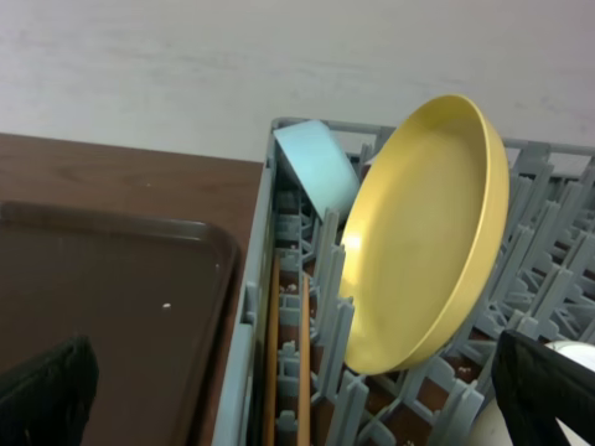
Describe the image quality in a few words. Slightly soft and grainy, but clear enough
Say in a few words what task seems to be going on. Loading or unloading a dish rack
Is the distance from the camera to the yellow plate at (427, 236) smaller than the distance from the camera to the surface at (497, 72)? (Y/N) Y
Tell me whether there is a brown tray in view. Yes, a dark brown tray is on the left.
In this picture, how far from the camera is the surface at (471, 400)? 18.5 cm
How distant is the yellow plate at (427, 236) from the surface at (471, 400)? 11.8 cm
